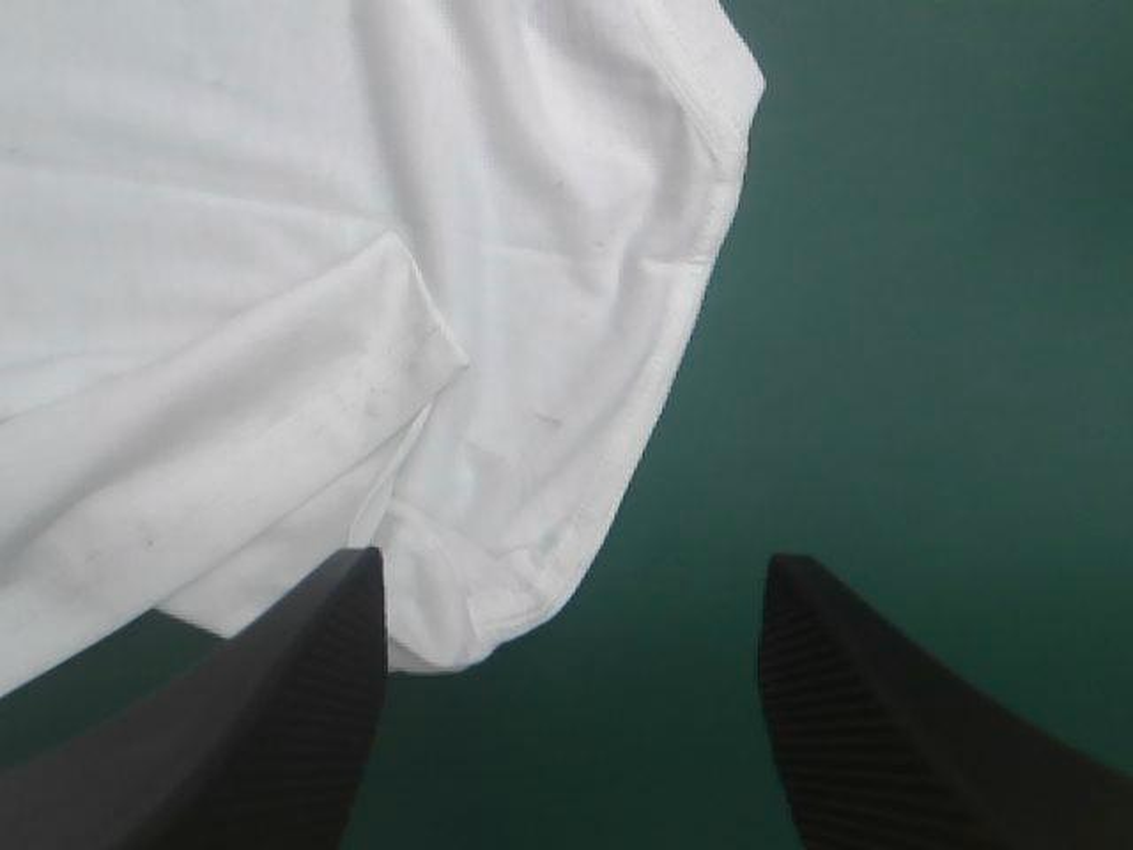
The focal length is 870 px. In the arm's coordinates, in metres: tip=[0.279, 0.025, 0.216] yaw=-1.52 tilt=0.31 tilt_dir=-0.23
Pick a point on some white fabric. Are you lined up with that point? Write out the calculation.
White fabric: pixel (356, 270)
Going straight down, the gripper lands at: (528, 464)
Gap right in the picture ≈ -0.049 m
Gap up in the picture ≈ 0.055 m
Picture right, in the arm's axes = (cos(yaw), sin(yaw)) = (cos(-1.52), sin(-1.52)) = (0.051, -0.999)
Picture up, in the arm's axes = (-sin(yaw), cos(yaw)) = (0.999, 0.051)
Move = gap right * picture right + gap up * picture up = -0.049 * (0.051, -0.999) + 0.055 * (0.999, 0.051) = (0.052, 0.052) m
Goal = tip + move = (0.279, 0.025) + (0.052, 0.052) = (0.331, 0.077) m
Length of the move = sqrt(0.052^2 + 0.052^2) = 0.074 m
Lined up (within 0.02 m)? 0.074 >= 0.02, so no
